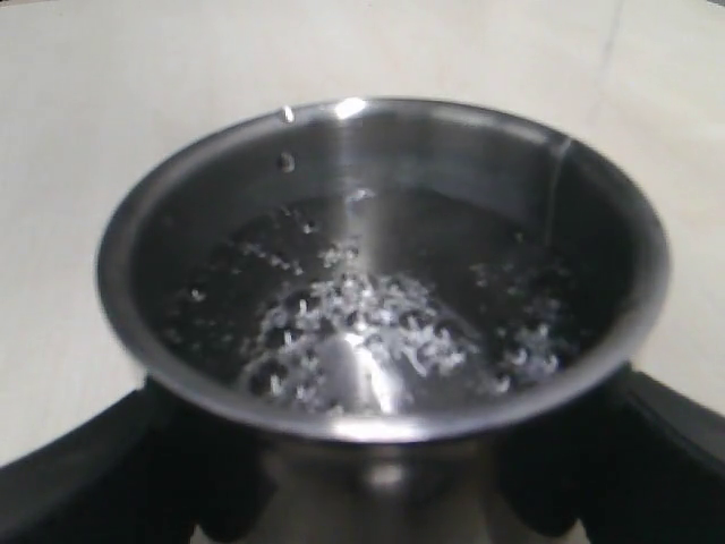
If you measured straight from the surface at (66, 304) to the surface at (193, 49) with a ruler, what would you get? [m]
0.249 m
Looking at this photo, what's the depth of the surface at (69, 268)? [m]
0.206 m
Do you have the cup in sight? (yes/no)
yes
